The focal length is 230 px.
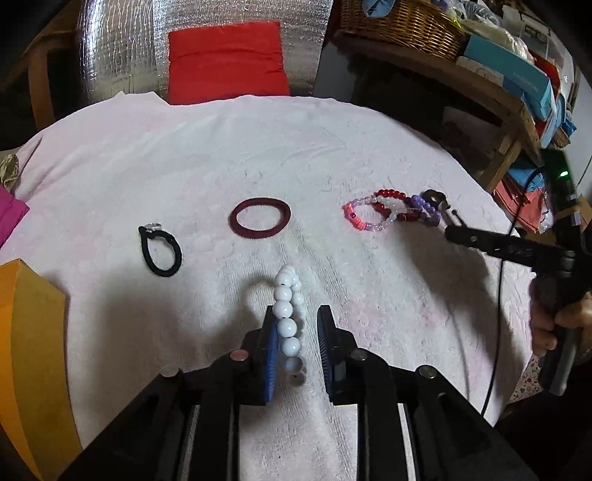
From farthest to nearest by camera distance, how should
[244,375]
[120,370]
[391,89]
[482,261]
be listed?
[391,89] → [482,261] → [120,370] → [244,375]

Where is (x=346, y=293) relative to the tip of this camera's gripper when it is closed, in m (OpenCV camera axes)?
(0.039, -0.005, 0.039)

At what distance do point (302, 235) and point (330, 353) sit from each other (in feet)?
0.428

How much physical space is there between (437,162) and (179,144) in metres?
0.496

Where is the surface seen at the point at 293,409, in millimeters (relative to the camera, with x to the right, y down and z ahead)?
(-2, 95, 116)

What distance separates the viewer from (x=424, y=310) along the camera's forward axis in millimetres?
168

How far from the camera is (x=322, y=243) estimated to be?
0.645ft

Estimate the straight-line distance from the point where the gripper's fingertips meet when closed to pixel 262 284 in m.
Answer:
0.045

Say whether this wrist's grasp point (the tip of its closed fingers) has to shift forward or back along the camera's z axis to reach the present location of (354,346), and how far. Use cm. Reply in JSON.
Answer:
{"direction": "back", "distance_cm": 4.6}

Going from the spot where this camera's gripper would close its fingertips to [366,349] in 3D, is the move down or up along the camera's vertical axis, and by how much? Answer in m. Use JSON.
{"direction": "down", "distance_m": 0.032}

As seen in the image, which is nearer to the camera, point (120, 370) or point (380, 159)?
point (120, 370)

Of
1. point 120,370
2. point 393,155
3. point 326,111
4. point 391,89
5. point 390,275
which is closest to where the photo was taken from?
point 120,370

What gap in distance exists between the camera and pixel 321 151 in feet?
0.992

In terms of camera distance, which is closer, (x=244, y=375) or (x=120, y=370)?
(x=244, y=375)

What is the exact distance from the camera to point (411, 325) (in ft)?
0.520

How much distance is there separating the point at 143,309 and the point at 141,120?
0.437 metres

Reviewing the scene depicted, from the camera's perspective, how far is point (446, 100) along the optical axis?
58.3cm

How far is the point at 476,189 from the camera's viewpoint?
1.218 feet

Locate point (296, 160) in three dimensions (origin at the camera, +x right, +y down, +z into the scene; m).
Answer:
(0.001, -0.122, 0.277)

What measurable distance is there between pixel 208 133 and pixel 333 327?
1.156 feet

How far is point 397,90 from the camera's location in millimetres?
743

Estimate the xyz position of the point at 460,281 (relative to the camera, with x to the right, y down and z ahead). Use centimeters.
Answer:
(17.6, 2.9, 19.5)

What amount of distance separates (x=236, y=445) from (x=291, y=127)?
414mm

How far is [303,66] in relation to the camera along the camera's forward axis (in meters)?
0.718

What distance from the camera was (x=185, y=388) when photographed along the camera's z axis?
2.47 inches

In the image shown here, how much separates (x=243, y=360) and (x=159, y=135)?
0.416m

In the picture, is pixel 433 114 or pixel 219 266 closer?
pixel 219 266
